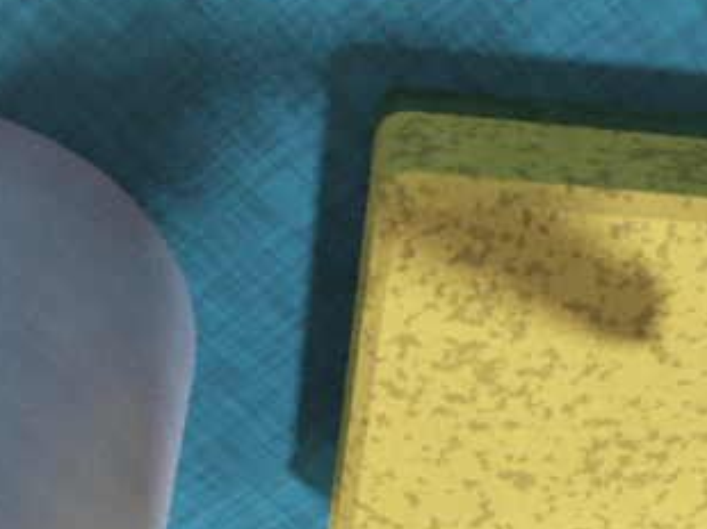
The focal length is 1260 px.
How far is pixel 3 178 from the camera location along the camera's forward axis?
0.465 feet

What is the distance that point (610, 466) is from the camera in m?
0.149

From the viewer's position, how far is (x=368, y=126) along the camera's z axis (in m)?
0.152

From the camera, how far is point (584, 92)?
0.491ft

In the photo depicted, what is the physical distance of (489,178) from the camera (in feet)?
0.428

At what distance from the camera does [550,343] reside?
0.457 ft

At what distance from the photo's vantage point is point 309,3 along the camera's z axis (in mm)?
144

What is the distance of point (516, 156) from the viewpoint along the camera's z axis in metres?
0.135

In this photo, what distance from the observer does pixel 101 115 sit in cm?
15.1
